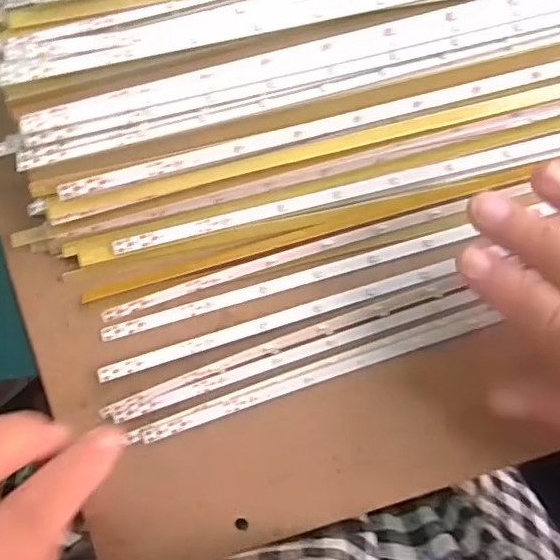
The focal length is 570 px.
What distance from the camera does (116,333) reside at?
254 millimetres

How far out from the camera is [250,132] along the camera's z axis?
23.3 cm

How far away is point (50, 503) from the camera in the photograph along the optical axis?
0.579 ft

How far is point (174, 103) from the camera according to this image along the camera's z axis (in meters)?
0.222

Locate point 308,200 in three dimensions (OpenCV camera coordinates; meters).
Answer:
(0.011, -0.036, 0.258)

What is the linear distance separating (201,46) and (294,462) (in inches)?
7.27

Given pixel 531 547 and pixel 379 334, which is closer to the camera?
pixel 379 334

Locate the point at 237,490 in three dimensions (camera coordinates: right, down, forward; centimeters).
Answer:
(-2.1, 9.4, 26.2)

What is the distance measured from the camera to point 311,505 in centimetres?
26.6

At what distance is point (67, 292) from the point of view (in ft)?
0.818

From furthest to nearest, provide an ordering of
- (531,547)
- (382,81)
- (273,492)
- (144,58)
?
(531,547)
(273,492)
(382,81)
(144,58)

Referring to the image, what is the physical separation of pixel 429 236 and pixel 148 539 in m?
0.186

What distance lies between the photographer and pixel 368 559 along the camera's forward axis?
0.817ft

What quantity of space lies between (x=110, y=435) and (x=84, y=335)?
0.208ft

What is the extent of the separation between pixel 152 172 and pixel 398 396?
148mm

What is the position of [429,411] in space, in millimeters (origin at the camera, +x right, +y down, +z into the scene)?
(63, 57, 269)

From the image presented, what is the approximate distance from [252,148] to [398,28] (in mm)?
75

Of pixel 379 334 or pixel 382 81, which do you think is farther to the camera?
pixel 379 334

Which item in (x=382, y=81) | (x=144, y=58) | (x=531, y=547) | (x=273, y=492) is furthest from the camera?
(x=531, y=547)

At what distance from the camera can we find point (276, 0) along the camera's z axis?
228 millimetres

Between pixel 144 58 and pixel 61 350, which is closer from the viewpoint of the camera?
pixel 144 58

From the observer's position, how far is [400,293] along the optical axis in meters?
0.267

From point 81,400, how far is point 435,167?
0.191 meters
